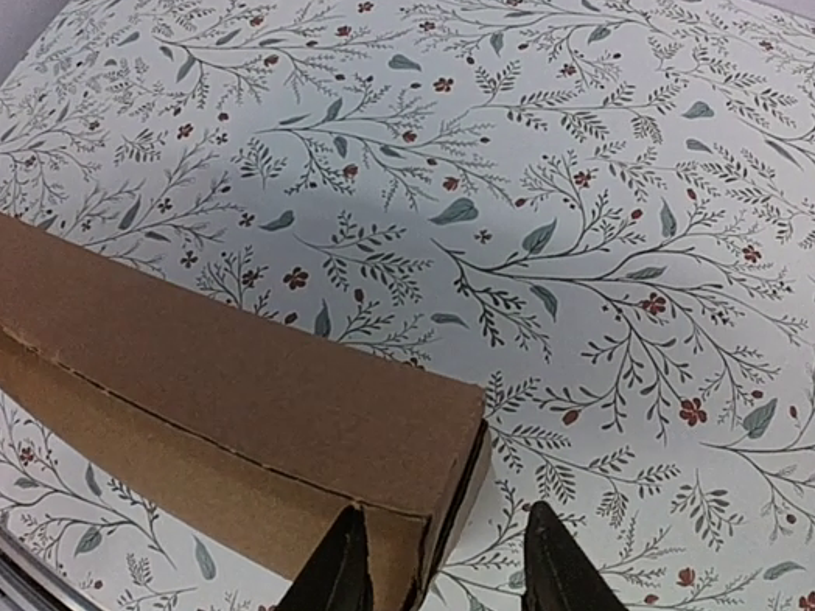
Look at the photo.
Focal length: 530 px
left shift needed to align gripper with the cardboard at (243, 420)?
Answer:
Yes
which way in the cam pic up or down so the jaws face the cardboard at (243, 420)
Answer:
up
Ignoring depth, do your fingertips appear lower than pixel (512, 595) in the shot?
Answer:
No
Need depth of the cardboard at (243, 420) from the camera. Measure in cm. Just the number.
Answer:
10.2
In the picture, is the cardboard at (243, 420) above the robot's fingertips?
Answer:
Yes
